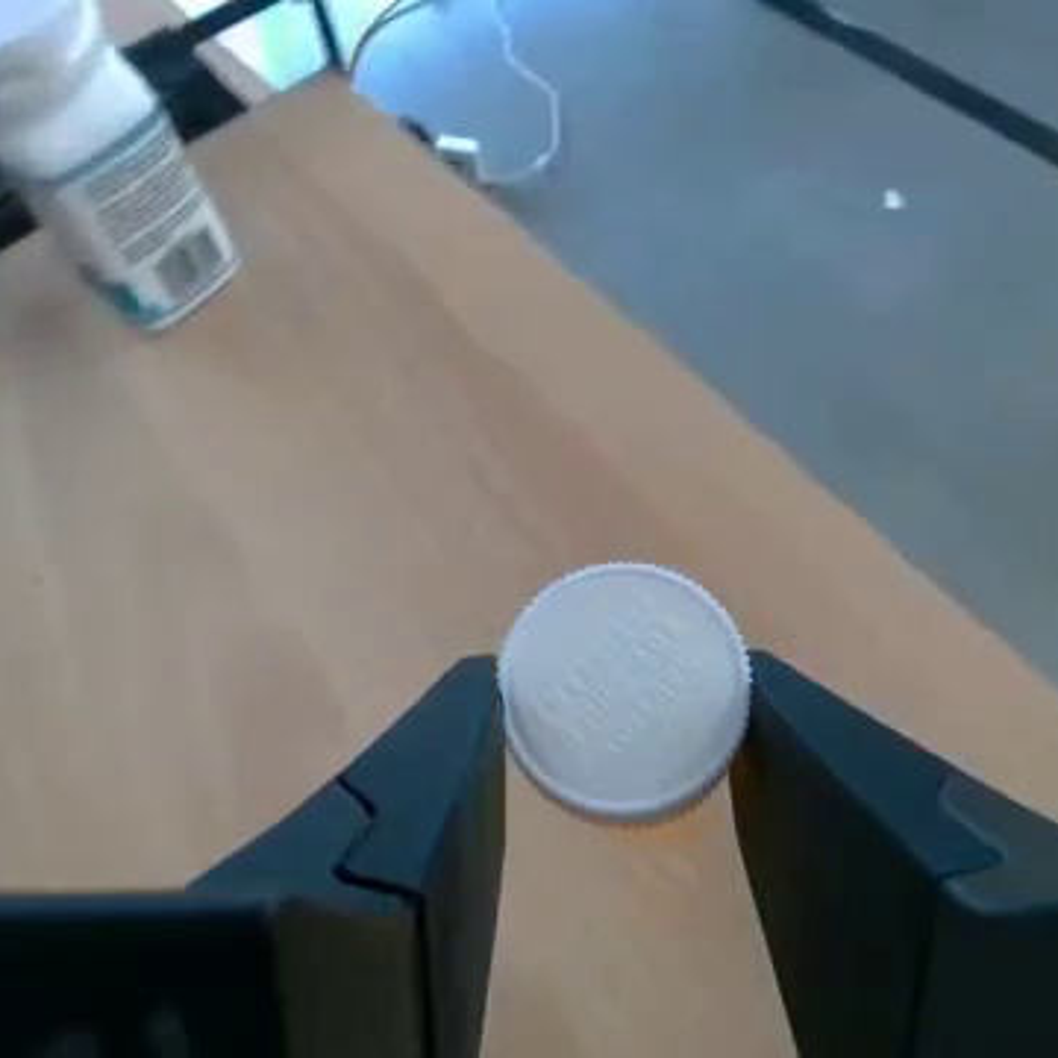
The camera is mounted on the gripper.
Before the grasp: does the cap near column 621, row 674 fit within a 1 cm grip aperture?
No.
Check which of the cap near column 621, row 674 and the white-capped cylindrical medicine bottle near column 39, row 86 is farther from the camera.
The white-capped cylindrical medicine bottle.
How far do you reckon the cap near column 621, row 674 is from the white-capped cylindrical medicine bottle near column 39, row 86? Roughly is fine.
8 in.
